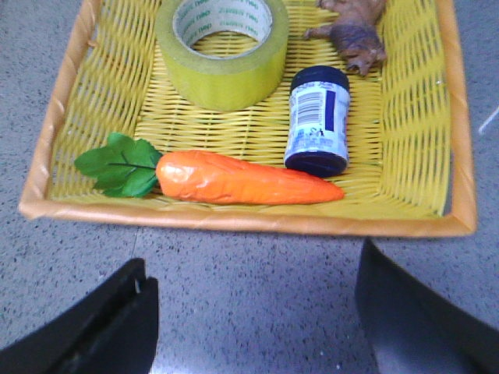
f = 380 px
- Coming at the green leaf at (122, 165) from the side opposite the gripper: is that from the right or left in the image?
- Left.
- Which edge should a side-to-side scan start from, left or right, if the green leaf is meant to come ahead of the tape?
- Left.
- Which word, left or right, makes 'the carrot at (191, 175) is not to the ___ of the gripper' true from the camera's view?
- Right.
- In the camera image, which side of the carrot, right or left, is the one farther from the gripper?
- Left.
